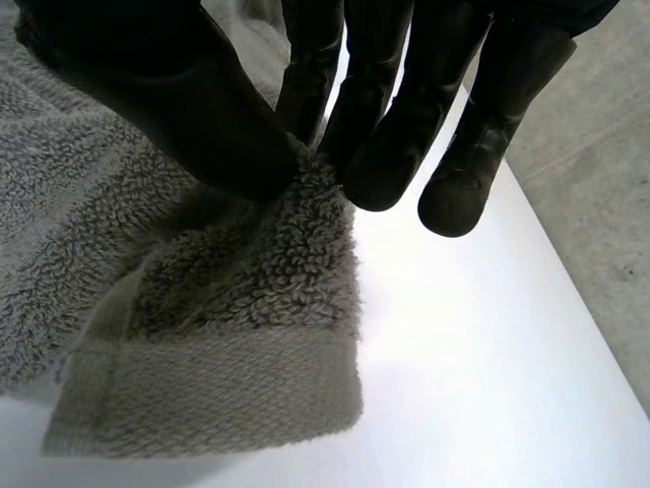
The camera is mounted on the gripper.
distance camera to point (606, 451) (millimetres): 494
viewer distance to point (532, 234) (millimetres): 655
point (511, 385) distance from lens (millimetres): 456
camera depth of point (504, 246) (millimetres): 589
